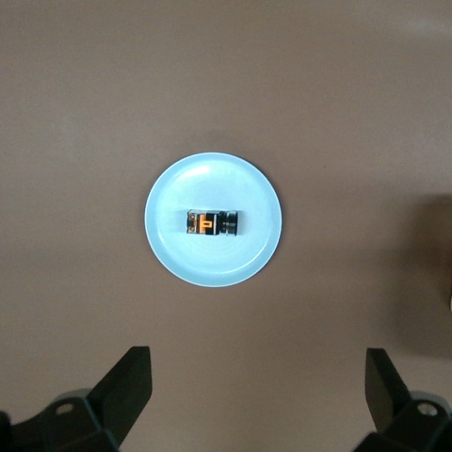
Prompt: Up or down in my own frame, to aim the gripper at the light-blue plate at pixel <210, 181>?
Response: Up.

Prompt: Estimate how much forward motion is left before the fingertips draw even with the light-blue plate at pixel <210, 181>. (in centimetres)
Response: 34.4 centimetres.

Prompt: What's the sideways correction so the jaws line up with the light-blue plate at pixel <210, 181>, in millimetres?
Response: Left 88 millimetres.

